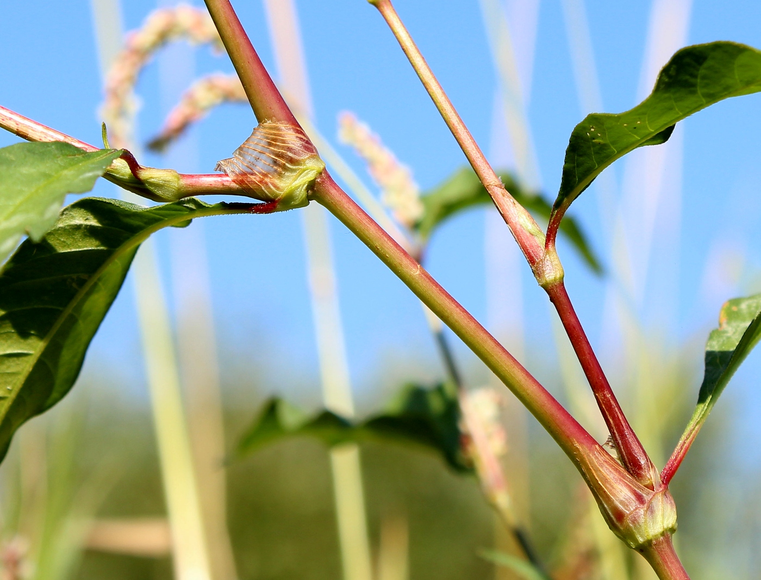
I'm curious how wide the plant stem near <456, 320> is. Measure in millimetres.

3 millimetres

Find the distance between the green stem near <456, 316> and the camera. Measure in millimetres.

152 millimetres

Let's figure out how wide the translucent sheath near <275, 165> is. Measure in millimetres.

11 millimetres

